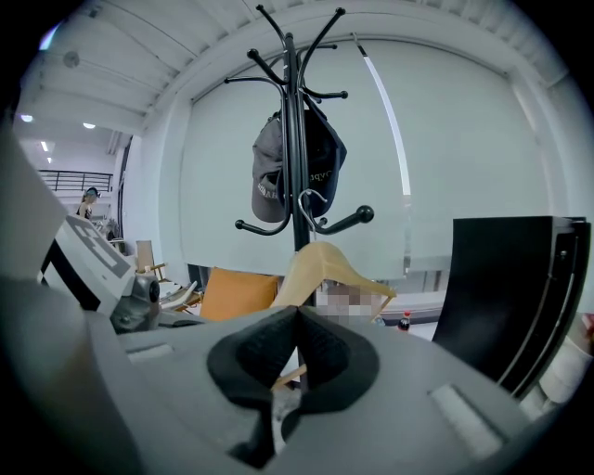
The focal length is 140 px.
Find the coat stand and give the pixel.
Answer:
(293, 83)

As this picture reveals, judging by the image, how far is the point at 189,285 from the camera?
2.570ft

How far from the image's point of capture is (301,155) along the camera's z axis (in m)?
0.246

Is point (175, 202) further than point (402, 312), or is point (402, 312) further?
point (175, 202)

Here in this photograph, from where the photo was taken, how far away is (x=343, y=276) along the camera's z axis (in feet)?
0.578

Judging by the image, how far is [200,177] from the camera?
3.233 feet

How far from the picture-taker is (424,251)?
55.7 cm

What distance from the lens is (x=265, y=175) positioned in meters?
0.300

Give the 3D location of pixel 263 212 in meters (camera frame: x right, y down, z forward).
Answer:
(-0.100, -0.069, 0.391)

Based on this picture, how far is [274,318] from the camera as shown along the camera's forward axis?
3.44 inches

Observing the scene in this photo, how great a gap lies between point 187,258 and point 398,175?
1.711 metres

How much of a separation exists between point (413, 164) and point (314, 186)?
63.6 cm

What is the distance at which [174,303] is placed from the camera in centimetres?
55.0

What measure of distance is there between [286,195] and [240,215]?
2.262 ft

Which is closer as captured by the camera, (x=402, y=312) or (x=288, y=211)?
(x=288, y=211)

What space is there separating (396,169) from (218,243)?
1199 millimetres

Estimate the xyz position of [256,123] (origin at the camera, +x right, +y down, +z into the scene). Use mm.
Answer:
(-283, -774, 785)
